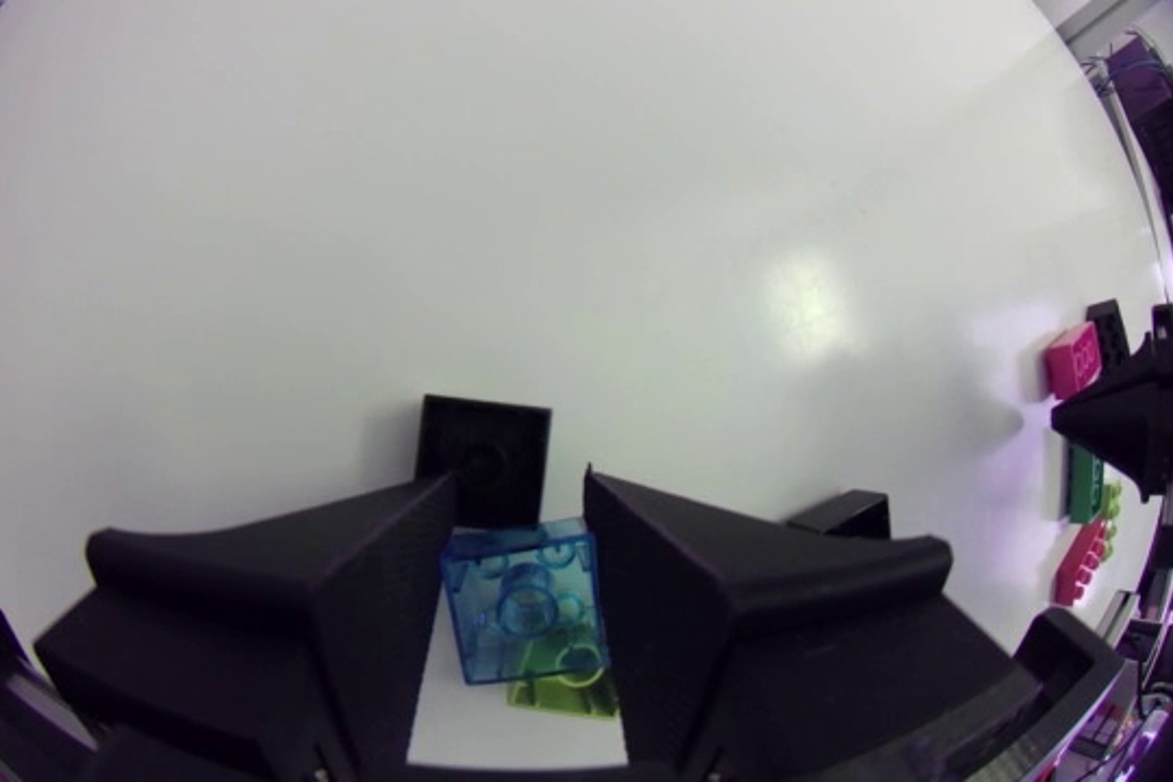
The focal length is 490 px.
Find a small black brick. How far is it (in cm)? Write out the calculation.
Location: (485, 446)
Edges: (418, 456), (544, 471)
Apparent size = √((544 - 418)² + (471 - 456)²) = 127 px
Actual size ≈ 3.1 cm
Distance from the camera = focal length · actual size / apparent size = 490 · 3.1 / 127 = 12.0 cm
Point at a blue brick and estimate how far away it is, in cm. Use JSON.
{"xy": [522, 591], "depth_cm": 10.4}
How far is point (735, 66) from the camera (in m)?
0.162
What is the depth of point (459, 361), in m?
0.142
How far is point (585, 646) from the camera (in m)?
0.102
